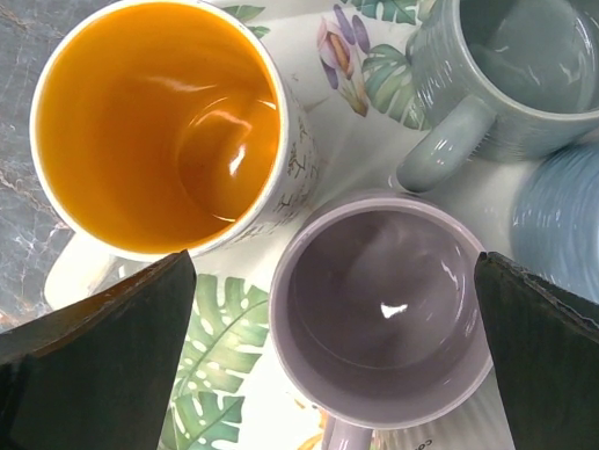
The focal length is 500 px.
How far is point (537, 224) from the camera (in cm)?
24.2
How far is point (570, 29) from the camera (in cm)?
27.0
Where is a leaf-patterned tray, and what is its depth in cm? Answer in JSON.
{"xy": [335, 24], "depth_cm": 28.2}
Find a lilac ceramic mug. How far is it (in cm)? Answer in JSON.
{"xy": [379, 342], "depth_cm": 27.4}
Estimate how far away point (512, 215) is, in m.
0.276
